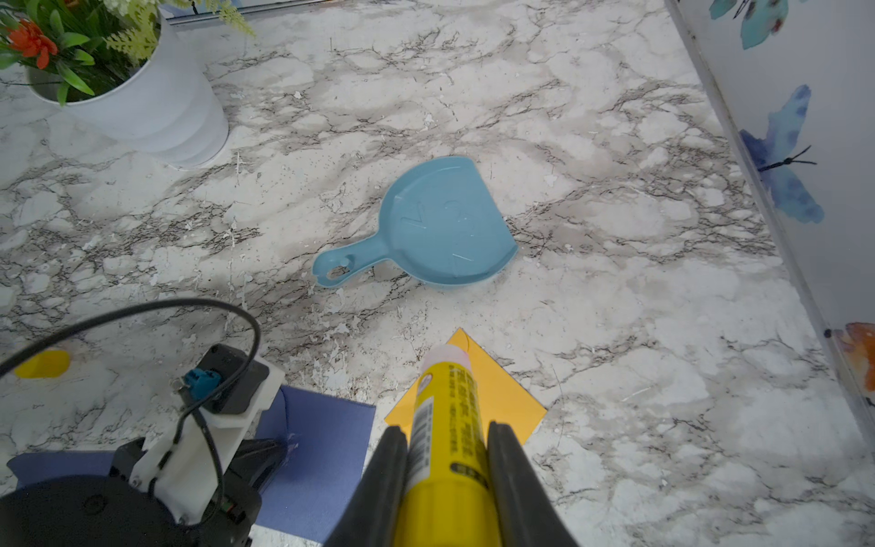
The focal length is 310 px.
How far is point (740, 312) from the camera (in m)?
0.305
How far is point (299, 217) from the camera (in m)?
0.356
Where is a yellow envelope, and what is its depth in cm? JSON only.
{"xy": [508, 405], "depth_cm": 28.9}
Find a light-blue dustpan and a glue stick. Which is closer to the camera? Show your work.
Light-blue dustpan: at (445, 236), depth ≈ 34.0 cm
Glue stick: at (448, 515), depth ≈ 5.9 cm
Depths: 5.9 < 34.0
Closer to the camera: glue stick
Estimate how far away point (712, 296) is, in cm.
31.0
